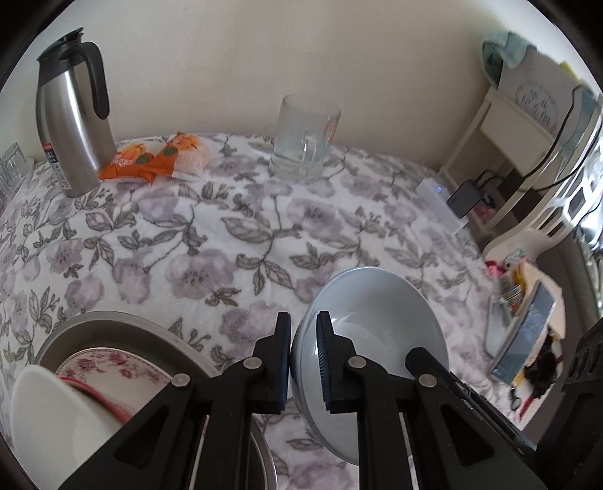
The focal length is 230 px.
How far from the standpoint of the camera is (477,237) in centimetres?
38.1

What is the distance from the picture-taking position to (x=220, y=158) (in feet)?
1.066

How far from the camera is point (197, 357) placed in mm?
138

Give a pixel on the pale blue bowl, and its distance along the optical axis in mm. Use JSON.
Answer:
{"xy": [380, 324], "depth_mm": 150}

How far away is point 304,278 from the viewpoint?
250 mm

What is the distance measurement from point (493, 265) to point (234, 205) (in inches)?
18.78

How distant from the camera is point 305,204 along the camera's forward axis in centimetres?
29.9

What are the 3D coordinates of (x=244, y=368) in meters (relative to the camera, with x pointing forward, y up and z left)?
(0.073, -0.039, 0.020)

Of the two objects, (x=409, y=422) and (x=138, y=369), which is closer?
(x=409, y=422)

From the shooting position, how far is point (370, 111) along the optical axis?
0.391 meters

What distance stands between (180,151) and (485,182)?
47.4cm

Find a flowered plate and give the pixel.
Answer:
[109, 366]

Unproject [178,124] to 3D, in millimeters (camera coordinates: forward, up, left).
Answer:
(356, 268, 244)

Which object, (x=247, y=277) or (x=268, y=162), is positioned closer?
(x=247, y=277)

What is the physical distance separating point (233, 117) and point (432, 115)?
1.427ft

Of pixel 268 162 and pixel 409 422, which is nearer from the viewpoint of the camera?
pixel 409 422

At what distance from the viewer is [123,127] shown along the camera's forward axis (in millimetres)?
313

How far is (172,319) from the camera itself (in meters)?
0.198

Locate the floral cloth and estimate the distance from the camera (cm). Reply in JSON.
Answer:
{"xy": [226, 233], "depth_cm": 25.6}

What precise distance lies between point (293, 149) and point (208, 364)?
26.8 cm

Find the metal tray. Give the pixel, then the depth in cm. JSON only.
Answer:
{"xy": [113, 328], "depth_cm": 12.9}
